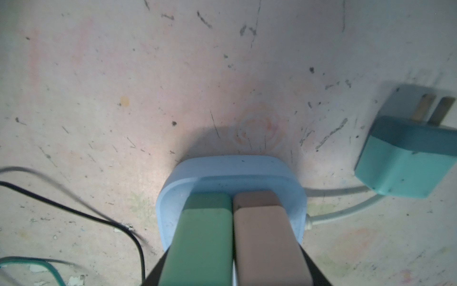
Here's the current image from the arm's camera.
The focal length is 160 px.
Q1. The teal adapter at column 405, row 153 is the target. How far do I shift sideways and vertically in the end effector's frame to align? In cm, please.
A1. Move 10.3 cm to the right and 4.3 cm up.

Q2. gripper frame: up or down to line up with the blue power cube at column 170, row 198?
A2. It's up.

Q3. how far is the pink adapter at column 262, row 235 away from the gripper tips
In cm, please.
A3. I'd put it at 3.4 cm.

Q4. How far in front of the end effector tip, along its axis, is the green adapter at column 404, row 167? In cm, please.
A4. Roughly 2.1 cm ahead of the tips.

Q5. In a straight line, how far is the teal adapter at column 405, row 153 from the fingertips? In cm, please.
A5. 11.4 cm away.

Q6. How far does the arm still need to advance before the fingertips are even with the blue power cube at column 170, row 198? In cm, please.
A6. About 0.8 cm along the axis.

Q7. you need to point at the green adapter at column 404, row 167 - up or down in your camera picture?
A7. The answer is up.

